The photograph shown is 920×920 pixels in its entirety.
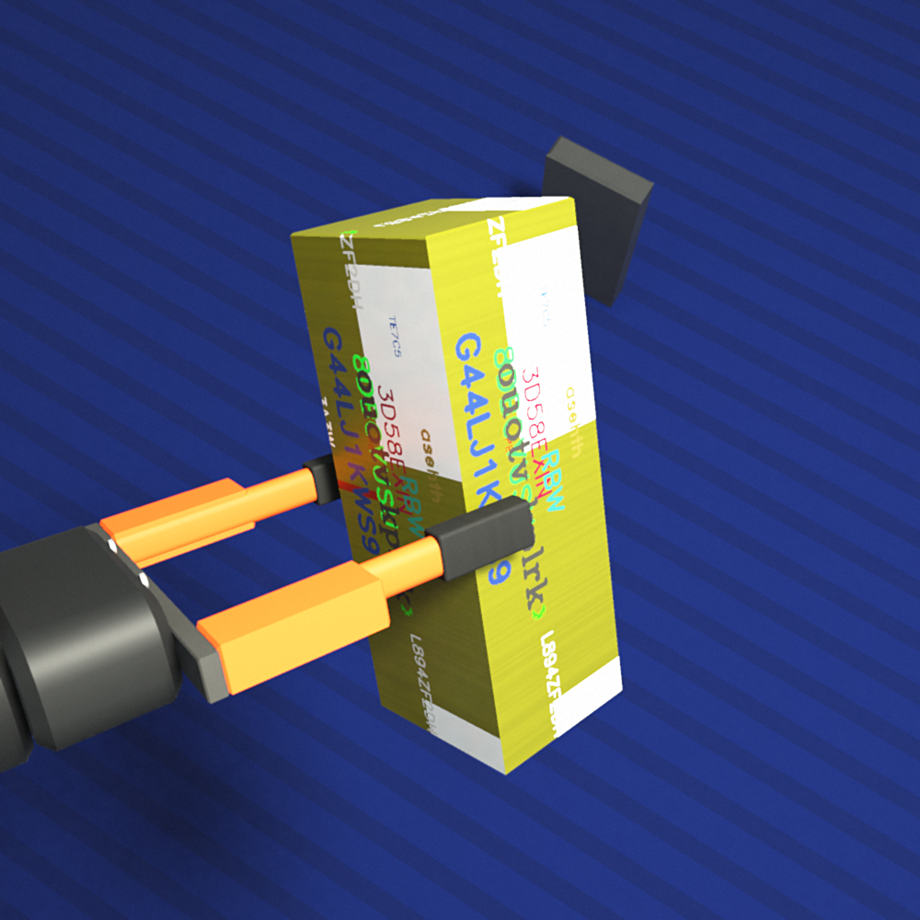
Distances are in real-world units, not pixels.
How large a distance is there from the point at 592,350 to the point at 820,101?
53.0 cm

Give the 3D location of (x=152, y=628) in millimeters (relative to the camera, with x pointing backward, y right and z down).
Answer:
(-279, -83, 46)

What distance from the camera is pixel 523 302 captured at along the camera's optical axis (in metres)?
0.331

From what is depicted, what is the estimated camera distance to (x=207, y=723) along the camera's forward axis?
124.8 cm

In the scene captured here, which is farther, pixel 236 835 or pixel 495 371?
pixel 236 835

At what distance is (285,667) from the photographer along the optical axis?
283mm

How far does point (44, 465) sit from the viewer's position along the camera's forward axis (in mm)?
1352

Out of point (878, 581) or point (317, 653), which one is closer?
point (317, 653)

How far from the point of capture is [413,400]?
13.02 inches

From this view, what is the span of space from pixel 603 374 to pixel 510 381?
1071 mm

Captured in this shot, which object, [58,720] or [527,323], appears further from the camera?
[527,323]

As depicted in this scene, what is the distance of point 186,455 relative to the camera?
4.445 feet

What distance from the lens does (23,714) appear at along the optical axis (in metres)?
0.279

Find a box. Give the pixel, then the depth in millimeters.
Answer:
(459, 432), 322 millimeters

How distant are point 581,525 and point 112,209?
1.284 metres

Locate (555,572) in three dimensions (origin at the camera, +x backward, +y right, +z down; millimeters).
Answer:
(-365, 34, 40)

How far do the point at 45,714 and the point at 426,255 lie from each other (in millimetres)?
163

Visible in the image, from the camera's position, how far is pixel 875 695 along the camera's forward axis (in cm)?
125.2
